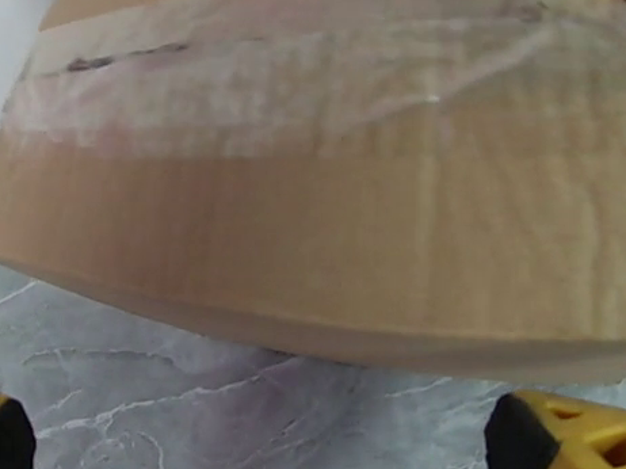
Looking at the image, is the cardboard near column 390, row 121 situated on the gripper's left or right?
=> right
In the wrist camera's image, what's the vertical gap between the cardboard near column 390, row 121 and the gripper's pointing direction? [millimeters] Count up as positive.
=> 32
What's the forward offset of the cardboard near column 390, row 121 from the fingertips along the tool axis? [millimeters]
=> 56
